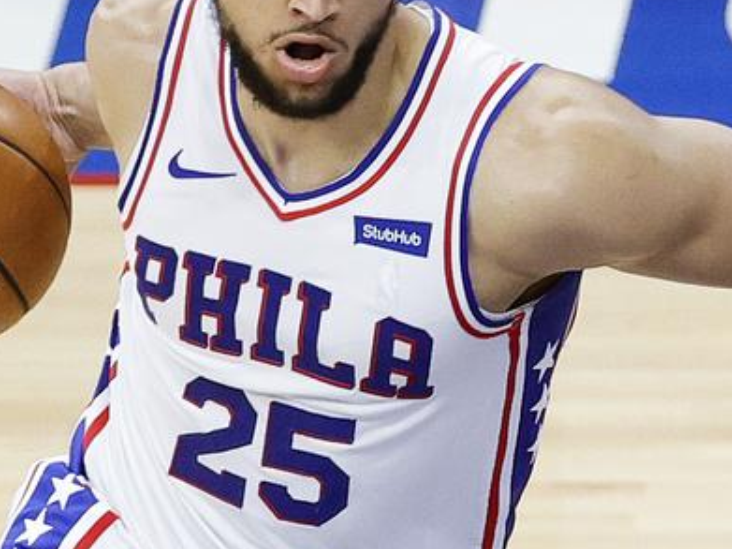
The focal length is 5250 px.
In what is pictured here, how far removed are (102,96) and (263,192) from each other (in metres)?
0.61

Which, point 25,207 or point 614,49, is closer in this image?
point 25,207

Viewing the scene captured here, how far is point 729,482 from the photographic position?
38.8 ft

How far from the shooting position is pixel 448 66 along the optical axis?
759cm

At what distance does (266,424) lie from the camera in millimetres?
7751

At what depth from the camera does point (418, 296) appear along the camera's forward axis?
294 inches

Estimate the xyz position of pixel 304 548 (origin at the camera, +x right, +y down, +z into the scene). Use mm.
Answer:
(-93, 412, 7914)

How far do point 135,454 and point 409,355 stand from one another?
88cm

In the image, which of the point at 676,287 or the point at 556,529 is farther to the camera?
the point at 676,287

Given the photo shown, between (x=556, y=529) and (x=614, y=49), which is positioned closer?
(x=556, y=529)

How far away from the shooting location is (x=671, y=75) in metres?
15.9

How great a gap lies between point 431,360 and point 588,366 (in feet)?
17.4

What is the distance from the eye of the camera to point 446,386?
763cm

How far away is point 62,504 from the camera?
8.45 meters

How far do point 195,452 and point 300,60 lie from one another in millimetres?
900

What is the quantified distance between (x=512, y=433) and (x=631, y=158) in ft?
2.55

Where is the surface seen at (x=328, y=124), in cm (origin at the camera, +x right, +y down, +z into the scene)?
(-5, -22, 758)

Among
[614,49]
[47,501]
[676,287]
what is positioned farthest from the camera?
[614,49]

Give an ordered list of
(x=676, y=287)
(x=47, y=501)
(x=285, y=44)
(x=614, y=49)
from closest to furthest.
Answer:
(x=285, y=44) < (x=47, y=501) < (x=676, y=287) < (x=614, y=49)

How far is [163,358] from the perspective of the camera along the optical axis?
8.01m

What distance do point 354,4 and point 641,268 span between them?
2.11ft

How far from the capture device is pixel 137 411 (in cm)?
821

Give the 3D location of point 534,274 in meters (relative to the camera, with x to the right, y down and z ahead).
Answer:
(0.24, 0.00, 7.45)
